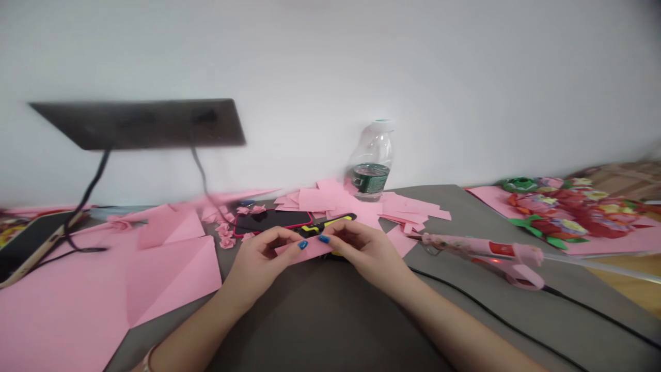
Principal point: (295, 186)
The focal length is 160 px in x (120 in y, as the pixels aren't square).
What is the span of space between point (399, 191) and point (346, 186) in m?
0.156

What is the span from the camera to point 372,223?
30.7 cm

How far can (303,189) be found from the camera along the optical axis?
1.185ft

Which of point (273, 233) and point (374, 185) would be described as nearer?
point (273, 233)

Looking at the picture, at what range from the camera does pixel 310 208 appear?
338 mm

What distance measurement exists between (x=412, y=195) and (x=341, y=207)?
0.189 m

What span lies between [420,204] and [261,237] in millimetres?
340

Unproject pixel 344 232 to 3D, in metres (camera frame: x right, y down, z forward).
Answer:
(0.073, 0.091, 0.240)

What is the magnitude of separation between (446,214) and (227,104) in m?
0.450

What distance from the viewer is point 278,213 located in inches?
13.84

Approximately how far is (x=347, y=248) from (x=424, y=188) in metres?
0.350

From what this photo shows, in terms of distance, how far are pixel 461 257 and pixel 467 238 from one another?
0.248 ft

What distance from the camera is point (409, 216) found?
301 millimetres

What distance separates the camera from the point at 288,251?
19.6 centimetres

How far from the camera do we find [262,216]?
356 millimetres

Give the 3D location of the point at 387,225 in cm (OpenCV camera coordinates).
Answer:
(17.1, 9.7, 30.1)

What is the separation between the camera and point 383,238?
0.189m

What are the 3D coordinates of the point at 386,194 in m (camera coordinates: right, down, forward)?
(0.215, 0.025, 0.384)

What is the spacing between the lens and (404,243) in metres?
0.266
